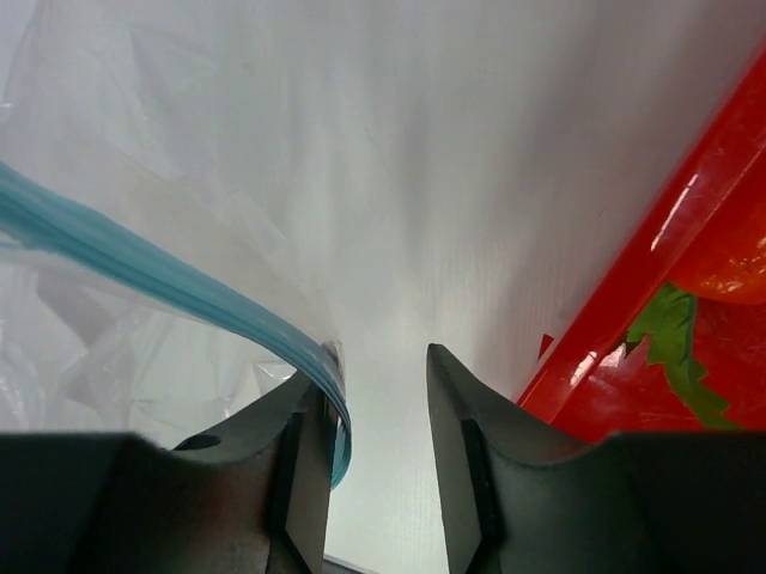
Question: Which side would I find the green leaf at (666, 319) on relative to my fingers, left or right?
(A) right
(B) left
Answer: (A)

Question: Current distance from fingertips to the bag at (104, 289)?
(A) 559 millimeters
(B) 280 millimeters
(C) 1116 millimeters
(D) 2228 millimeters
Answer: (B)

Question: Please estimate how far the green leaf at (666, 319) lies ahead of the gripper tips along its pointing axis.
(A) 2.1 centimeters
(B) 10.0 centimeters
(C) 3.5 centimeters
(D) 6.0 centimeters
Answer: (A)

